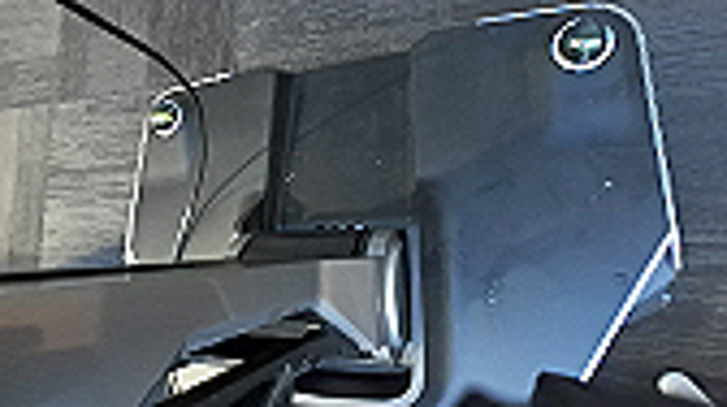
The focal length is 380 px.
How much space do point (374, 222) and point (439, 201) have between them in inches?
3.32

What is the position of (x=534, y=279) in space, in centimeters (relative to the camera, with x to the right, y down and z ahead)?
(17.7, 7.1, 36.7)

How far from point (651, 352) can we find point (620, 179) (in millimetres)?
379

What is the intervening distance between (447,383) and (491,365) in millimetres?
46

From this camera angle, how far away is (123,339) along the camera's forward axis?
0.123m

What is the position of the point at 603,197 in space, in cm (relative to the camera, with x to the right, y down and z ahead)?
(24.2, -0.9, 36.2)

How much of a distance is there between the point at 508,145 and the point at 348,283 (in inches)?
9.50

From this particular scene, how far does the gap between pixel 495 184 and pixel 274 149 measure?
28.5 cm

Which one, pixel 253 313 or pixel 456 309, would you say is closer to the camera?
pixel 253 313

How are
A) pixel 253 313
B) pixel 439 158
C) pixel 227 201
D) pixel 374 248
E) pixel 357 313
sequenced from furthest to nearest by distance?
pixel 227 201, pixel 439 158, pixel 374 248, pixel 357 313, pixel 253 313

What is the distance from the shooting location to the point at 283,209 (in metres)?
0.504

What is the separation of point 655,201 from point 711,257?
1.124 feet

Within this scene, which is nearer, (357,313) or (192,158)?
(357,313)

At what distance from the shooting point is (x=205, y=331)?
0.510 ft

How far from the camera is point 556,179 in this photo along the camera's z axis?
37.9cm

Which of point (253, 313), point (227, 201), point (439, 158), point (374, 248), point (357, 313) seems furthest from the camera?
point (227, 201)

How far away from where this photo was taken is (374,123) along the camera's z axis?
0.500 m

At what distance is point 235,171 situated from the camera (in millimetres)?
515

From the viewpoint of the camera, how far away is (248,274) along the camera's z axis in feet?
0.606

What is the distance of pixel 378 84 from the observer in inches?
20.35

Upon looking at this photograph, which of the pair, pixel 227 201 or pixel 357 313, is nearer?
pixel 357 313

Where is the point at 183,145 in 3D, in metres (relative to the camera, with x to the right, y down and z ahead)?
(-0.248, -0.091, 0.554)

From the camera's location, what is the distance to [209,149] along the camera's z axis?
1.769 feet
